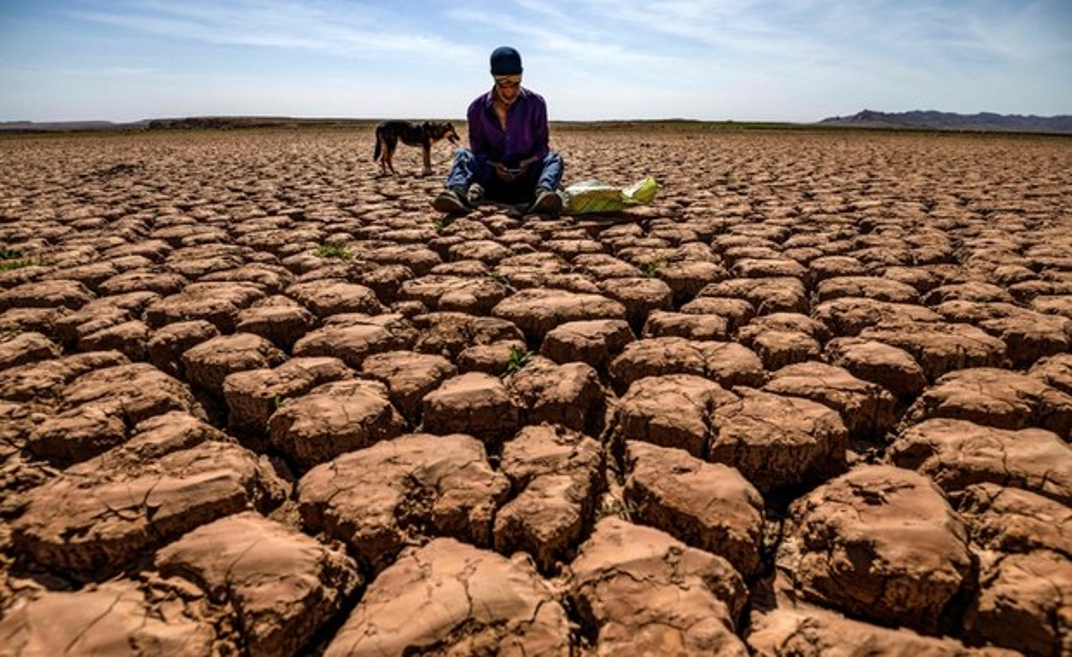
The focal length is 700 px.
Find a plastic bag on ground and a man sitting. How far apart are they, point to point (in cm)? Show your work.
Plastic bag on ground: pixel (607, 196), depth ≈ 378.5 cm
Man sitting: pixel (505, 147), depth ≈ 413.3 cm
Gap in the image plane ≈ 67.0 cm
Depth gap = 413.3 − 378.5 = 34.8 cm
Straight-line distance = √(gap in the image plane² + depth gap²) = √(67.0² + 34.8²) = 75.5 cm
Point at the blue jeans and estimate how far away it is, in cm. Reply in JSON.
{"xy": [502, 189], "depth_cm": 426.1}
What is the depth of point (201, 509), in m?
1.62
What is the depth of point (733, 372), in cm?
205.5
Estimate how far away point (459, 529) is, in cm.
161.8
